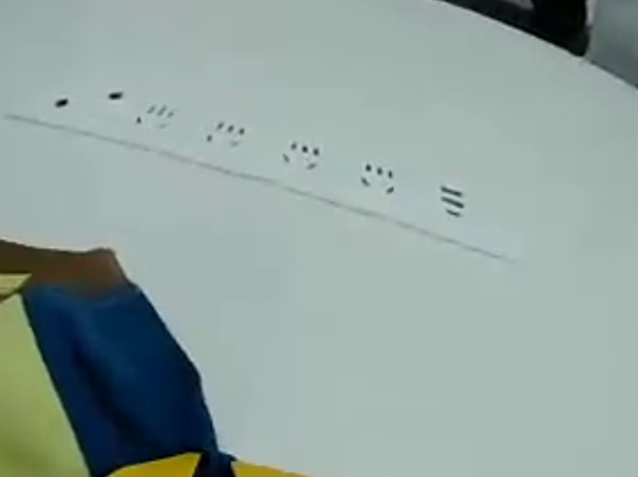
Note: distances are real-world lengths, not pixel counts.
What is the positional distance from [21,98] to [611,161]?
47.4 centimetres

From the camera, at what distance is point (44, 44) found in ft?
1.010

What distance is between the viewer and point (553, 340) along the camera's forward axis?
195mm

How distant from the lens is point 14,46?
300 mm

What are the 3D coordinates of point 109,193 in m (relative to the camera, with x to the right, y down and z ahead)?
(-0.092, -0.021, 0.197)

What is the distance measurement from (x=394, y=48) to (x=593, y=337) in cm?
32.5

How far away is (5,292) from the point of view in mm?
136

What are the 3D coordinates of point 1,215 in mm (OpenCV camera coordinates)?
(-134, -10, 171)

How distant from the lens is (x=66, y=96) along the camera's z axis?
252 mm

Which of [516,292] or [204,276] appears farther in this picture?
[516,292]

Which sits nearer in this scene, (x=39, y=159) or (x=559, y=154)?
(x=39, y=159)

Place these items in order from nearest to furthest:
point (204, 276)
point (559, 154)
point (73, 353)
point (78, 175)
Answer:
1. point (73, 353)
2. point (204, 276)
3. point (78, 175)
4. point (559, 154)

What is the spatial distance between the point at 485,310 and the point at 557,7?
5.813 ft

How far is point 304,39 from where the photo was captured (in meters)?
0.395

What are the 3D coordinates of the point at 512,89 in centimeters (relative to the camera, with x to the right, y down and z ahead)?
(19.8, -14.4, 43.3)

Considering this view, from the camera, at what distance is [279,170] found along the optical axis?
9.30 inches

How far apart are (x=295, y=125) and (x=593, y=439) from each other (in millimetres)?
226

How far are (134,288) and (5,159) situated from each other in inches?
4.67

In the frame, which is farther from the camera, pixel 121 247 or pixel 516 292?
pixel 516 292

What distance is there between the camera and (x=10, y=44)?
0.301 meters

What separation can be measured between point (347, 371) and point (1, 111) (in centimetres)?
23.9

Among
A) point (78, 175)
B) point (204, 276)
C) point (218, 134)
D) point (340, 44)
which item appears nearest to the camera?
point (204, 276)

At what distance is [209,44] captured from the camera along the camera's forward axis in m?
0.347
